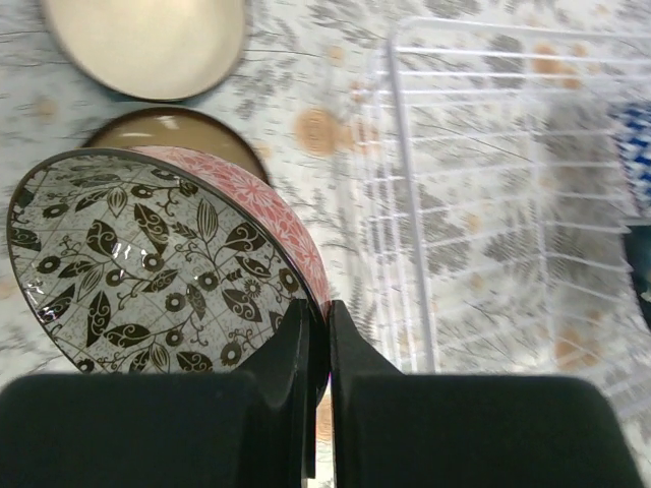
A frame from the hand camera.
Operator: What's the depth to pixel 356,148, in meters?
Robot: About 0.375 m.
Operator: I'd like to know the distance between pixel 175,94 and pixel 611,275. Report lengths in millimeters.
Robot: Straight line: 512 mm.
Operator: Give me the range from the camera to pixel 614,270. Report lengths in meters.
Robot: Roughly 0.513 m from the viewpoint.
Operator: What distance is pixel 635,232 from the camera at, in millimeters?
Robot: 409 mm, roughly.
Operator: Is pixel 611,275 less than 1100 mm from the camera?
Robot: yes
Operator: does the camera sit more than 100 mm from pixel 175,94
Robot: yes
